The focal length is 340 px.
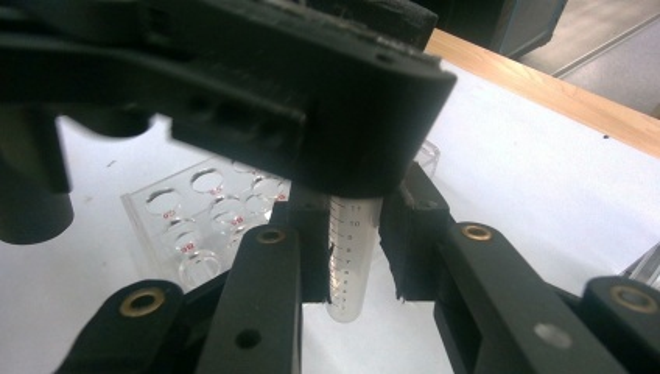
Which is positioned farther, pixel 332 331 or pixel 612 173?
pixel 612 173

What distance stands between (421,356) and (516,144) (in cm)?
20.9

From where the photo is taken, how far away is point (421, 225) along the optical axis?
7.7 cm

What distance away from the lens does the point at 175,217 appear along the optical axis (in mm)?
169

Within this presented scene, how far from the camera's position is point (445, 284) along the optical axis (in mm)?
78

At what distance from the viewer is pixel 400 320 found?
0.199m

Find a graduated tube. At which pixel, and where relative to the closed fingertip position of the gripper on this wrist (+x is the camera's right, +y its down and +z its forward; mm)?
(351, 257), offset (-2, 15, -10)

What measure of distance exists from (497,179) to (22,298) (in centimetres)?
34.4

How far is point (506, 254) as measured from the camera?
0.218 feet

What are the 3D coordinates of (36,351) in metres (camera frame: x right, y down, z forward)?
(-0.167, 0.094, 0.192)

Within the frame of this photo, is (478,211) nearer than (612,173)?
Yes

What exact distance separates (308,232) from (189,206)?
0.117m

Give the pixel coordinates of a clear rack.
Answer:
(193, 211)

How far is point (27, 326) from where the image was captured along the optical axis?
7.93 inches

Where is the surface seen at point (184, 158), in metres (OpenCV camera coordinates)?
(-0.129, -0.025, 0.299)

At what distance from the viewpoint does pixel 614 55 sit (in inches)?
70.85

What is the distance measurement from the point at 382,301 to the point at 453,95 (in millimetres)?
240

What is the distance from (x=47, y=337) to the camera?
0.197 m

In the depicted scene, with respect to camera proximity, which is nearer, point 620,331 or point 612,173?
point 620,331
